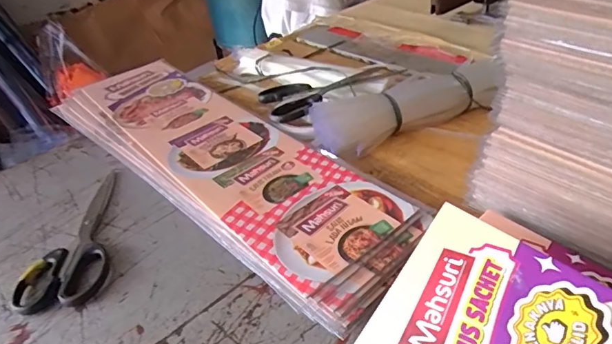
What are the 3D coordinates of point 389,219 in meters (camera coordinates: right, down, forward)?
(0.073, 0.041, 0.379)

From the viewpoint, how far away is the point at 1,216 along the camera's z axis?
0.52m

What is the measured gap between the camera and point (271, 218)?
405 mm

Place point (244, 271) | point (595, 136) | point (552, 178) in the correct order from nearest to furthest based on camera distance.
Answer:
1. point (595, 136)
2. point (552, 178)
3. point (244, 271)

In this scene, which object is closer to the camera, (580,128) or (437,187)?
(580,128)

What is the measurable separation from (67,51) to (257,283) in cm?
229.7

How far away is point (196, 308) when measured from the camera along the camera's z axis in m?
0.37

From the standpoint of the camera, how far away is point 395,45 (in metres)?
0.72

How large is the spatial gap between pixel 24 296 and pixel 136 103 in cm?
31.4

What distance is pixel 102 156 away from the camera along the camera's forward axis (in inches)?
23.43

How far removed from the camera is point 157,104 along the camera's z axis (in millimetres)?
632

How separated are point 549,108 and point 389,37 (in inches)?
18.83

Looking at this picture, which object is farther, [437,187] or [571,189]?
[437,187]

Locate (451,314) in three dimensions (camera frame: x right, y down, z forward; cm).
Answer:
(9.5, 9.3, 28.2)

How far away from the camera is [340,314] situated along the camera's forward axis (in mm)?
325

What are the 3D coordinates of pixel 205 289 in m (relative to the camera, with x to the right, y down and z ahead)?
(-0.083, 0.099, 0.384)

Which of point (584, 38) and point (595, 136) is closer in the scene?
point (584, 38)

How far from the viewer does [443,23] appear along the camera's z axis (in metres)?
0.77

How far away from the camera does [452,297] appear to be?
0.936ft

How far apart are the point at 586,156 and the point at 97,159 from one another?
54.6 cm

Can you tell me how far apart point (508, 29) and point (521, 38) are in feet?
0.04

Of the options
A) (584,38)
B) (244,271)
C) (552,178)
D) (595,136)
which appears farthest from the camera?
(244,271)

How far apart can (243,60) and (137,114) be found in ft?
0.60
